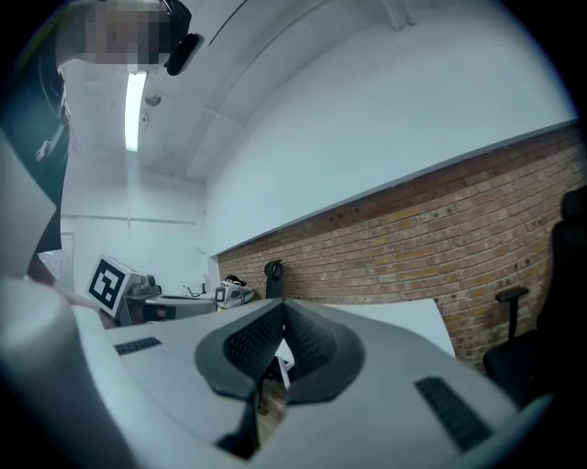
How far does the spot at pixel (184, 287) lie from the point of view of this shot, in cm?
183.8 cm
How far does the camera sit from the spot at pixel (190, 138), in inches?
63.4 in
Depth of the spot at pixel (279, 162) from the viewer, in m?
1.125 m
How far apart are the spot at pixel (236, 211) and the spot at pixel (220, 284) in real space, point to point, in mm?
850 mm
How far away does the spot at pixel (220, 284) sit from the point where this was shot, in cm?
130.5 cm
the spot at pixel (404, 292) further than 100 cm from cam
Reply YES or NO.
NO
